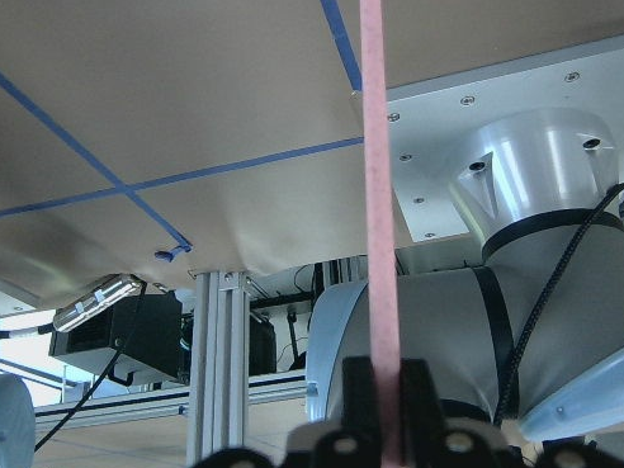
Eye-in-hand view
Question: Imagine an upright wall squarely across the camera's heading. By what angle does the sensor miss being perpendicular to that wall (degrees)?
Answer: Roughly 62 degrees

